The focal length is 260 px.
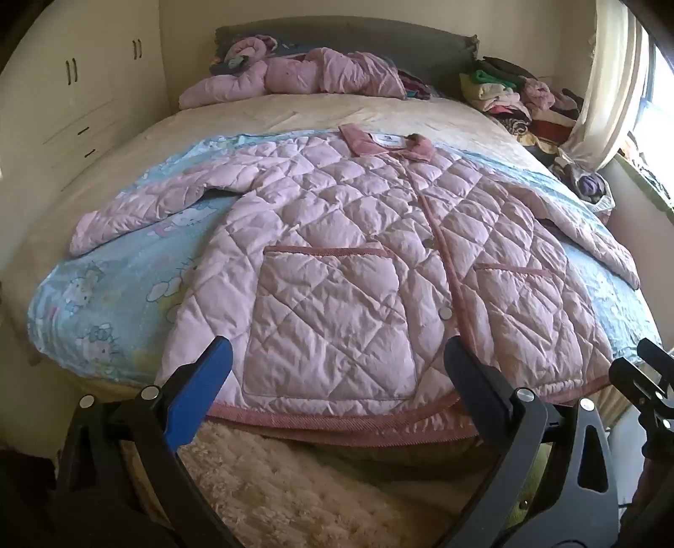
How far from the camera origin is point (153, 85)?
1622 mm

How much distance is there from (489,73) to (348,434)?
2.083 meters

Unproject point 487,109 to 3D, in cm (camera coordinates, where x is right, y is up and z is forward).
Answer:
(102.2, 107.8, 129.3)

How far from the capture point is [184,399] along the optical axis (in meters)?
0.064

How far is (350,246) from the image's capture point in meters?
0.301

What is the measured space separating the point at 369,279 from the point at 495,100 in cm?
181.1

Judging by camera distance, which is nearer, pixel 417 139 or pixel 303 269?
pixel 303 269

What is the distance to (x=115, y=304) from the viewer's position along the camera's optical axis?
259 millimetres

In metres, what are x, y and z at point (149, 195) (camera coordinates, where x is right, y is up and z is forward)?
(-0.362, 0.142, 0.394)

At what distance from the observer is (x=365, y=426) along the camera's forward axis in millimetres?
184

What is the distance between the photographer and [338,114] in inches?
34.70

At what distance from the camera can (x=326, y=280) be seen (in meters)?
0.261

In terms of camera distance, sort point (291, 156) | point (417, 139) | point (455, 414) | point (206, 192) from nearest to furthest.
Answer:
1. point (455, 414)
2. point (206, 192)
3. point (291, 156)
4. point (417, 139)

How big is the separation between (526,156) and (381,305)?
3.392ft

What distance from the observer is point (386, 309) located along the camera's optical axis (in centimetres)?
24.6

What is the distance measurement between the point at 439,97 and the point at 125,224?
77.59 inches

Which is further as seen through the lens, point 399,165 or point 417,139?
point 417,139

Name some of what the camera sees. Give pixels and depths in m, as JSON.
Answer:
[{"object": "large pink quilted jacket", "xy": [350, 261], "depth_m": 0.277}, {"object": "fluffy rug", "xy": [295, 485], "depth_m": 0.141}, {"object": "beige bed", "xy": [295, 114], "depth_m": 0.866}]
